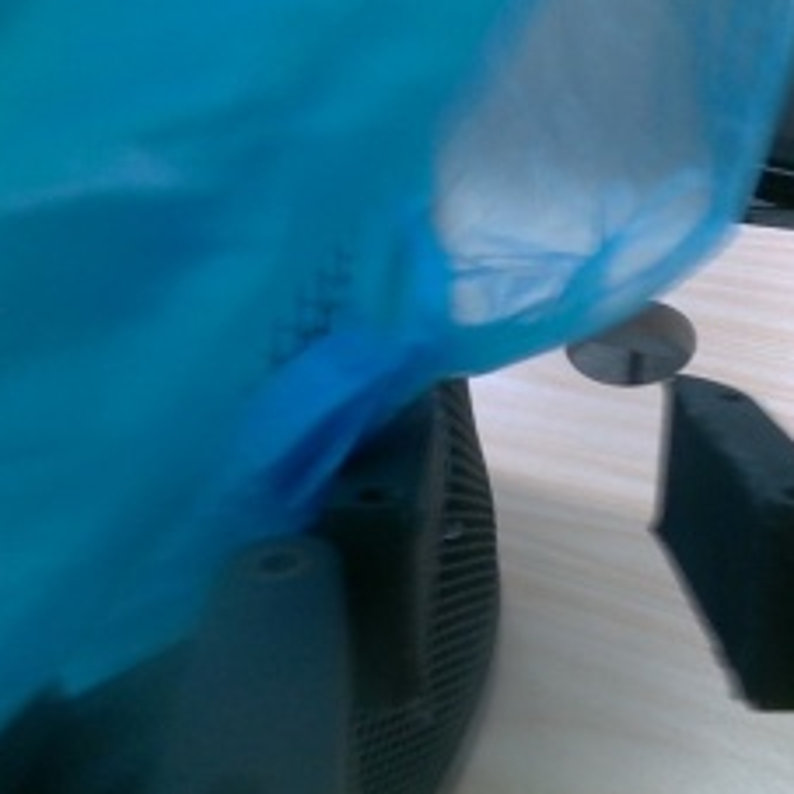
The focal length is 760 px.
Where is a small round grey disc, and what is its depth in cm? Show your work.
Position in the image: (638, 344)
Opposite edges: (589, 377), (689, 327)
Span in pixels = √((689 - 589)² + (377 - 327)²) = 112 px
Physical span ≈ 4.5 cm
Distance = focal length · physical span / span in pixels = 760 · 4.5 / 112 = 30.5 cm
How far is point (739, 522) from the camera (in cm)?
7.9
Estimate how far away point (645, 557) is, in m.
0.226
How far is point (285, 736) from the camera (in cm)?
5.1
